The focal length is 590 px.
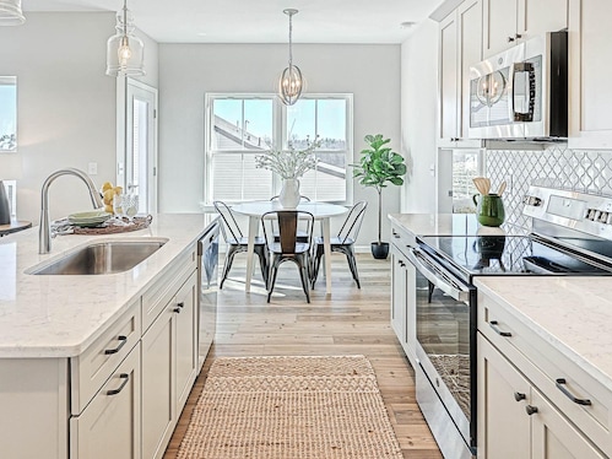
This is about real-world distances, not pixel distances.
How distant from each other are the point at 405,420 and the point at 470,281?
1.09m

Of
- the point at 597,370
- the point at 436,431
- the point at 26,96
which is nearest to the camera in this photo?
the point at 597,370

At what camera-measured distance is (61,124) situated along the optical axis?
597 cm

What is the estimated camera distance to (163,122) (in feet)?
25.1

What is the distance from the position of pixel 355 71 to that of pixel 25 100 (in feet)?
13.3

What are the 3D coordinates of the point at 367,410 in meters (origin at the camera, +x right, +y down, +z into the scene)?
(0.31, 0.90, 2.96)

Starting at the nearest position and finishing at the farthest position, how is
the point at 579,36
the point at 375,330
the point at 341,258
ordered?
the point at 579,36, the point at 375,330, the point at 341,258

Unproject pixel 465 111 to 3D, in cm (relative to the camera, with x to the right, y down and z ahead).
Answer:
(91, -68, 340)

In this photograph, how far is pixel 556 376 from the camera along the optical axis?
1.40m

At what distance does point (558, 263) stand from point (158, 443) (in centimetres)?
167

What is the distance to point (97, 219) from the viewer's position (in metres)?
3.13

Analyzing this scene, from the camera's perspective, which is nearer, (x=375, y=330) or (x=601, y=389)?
(x=601, y=389)

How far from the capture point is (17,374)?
1.28 m

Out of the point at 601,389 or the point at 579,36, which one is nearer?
the point at 601,389

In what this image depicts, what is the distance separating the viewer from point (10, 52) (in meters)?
5.93

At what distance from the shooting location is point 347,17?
631 centimetres

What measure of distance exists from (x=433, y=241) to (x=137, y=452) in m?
1.66

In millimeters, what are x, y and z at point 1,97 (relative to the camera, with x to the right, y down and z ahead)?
(-3211, -1392, 6117)

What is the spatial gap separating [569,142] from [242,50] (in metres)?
6.03

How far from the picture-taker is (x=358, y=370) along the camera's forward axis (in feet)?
11.5

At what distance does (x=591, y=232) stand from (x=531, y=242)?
545 millimetres

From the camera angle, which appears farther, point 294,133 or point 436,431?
point 294,133

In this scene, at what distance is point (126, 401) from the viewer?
1.73 meters
